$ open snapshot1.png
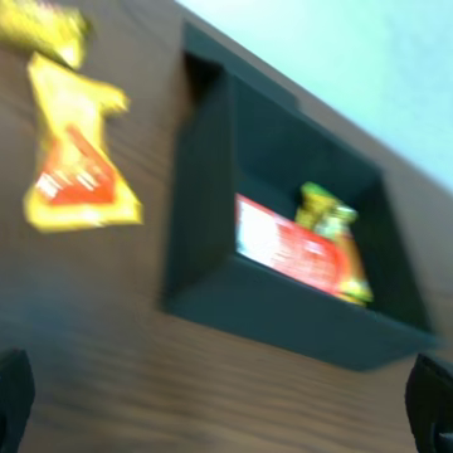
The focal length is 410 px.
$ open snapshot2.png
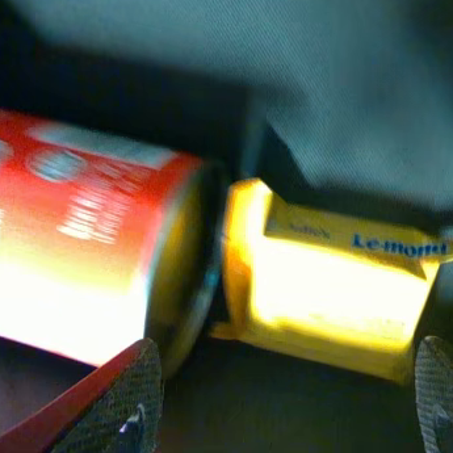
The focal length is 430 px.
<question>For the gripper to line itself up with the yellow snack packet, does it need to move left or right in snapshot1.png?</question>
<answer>left</answer>
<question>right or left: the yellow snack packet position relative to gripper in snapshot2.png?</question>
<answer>right</answer>
